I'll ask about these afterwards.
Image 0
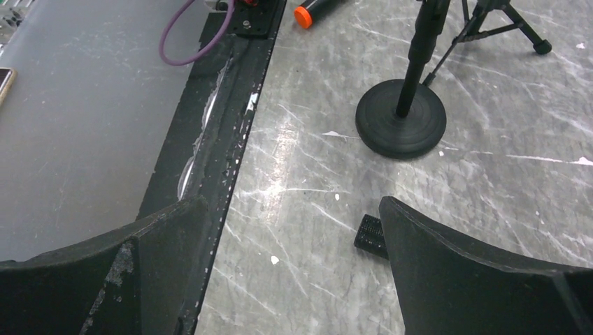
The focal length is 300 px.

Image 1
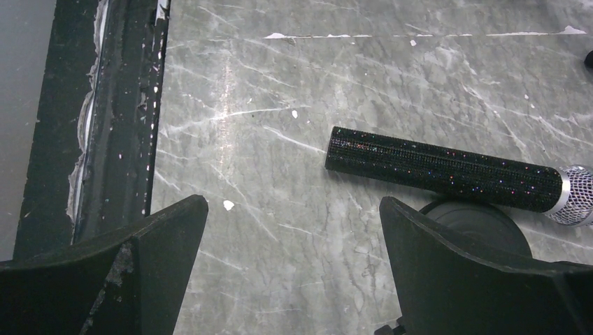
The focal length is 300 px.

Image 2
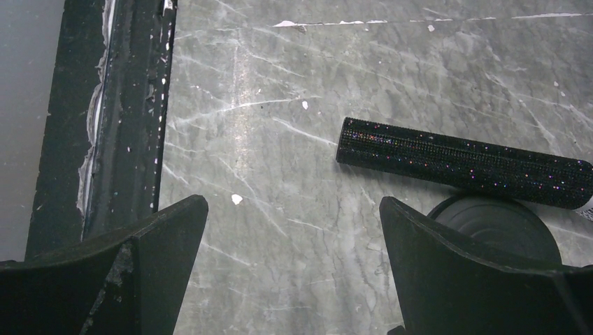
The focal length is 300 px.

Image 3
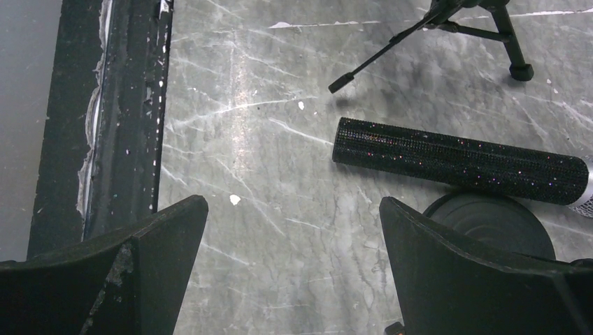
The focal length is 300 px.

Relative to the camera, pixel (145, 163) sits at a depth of 28.6 cm.
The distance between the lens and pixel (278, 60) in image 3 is 29.7 cm.
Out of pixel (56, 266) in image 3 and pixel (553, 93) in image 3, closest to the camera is pixel (56, 266) in image 3.
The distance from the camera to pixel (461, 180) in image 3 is 23.7 cm.
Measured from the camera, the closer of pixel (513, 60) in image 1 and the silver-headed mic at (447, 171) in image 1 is the silver-headed mic at (447, 171) in image 1.
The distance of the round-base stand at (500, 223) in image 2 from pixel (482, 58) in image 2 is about 15.2 cm.
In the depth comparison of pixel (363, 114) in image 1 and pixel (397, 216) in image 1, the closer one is pixel (397, 216) in image 1.
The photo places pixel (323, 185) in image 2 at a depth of 26.9 cm.
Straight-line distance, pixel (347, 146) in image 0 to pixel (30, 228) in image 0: 44.3 cm.
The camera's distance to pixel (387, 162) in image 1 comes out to 25.0 cm.
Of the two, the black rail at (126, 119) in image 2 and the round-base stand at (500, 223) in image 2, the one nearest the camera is the round-base stand.
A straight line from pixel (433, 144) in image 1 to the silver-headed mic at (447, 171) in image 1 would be 4.7 cm long.
